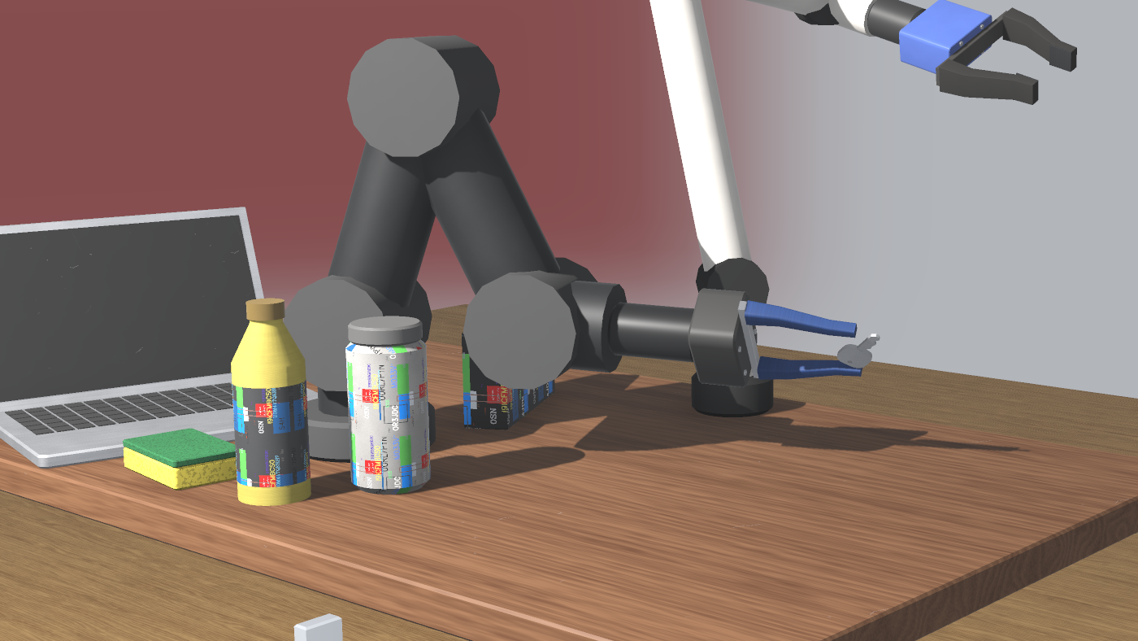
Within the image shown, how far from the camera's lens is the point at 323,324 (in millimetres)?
1552

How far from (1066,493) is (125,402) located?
0.89 metres

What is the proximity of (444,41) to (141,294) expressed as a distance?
1.601ft

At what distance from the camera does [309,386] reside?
6.159ft

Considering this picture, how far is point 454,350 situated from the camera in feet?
6.76

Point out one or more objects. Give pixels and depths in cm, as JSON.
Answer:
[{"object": "jar", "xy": [388, 404], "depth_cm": 143.8}, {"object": "laptop", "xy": [121, 329], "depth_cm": 180.9}]

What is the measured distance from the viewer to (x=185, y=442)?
1.54 m

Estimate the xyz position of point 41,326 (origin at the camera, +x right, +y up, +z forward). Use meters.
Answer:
(-0.516, -0.006, 1.772)

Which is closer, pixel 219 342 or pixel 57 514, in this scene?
pixel 219 342

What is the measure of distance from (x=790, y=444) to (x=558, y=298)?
25.6 cm

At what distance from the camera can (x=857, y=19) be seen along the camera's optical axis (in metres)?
1.82

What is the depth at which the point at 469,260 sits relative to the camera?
5.049 ft

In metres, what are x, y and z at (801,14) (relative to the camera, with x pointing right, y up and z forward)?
(0.240, 0.317, 1.879)

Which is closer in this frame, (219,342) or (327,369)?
(327,369)

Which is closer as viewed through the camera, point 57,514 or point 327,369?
point 327,369

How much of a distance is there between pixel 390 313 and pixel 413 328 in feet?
0.37

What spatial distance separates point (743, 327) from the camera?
1490 millimetres

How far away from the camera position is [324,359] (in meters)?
1.56
